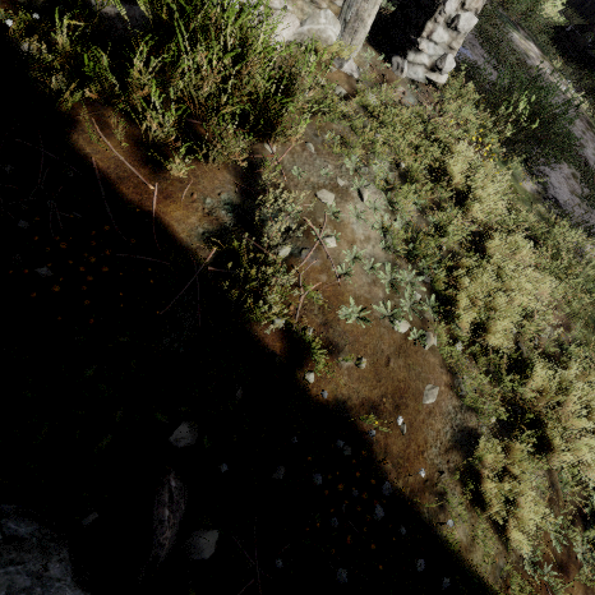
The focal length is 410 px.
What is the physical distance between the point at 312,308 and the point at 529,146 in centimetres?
406

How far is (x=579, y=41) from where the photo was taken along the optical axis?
26.8 feet

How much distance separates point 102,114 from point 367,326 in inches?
89.0

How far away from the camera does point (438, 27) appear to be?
415cm

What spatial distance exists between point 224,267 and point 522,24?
29.1 feet

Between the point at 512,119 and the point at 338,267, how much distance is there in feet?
12.2

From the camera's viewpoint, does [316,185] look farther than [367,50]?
No

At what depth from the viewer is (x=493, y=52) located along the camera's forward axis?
6.08 m

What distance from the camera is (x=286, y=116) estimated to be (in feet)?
10.4

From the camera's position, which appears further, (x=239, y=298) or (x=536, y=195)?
(x=536, y=195)

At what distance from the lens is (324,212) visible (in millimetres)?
3000

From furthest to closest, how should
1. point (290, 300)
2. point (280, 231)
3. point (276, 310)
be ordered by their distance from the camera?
point (280, 231) → point (290, 300) → point (276, 310)

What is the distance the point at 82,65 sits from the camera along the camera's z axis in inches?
102

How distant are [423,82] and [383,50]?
0.62m

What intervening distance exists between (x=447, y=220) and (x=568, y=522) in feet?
7.79

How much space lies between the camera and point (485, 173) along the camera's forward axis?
4194 mm

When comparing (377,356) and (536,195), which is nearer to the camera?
(377,356)

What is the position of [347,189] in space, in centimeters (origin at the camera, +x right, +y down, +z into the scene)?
(42, -89, 327)

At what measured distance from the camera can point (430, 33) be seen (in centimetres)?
419

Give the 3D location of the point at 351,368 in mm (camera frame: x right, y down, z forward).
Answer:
(347, 437, 2644)

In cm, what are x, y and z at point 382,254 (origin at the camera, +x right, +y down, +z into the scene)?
(67, -35, 317)

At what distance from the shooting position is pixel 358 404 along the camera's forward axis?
8.41 ft

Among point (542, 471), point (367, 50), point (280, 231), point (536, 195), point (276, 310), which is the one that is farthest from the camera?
point (536, 195)
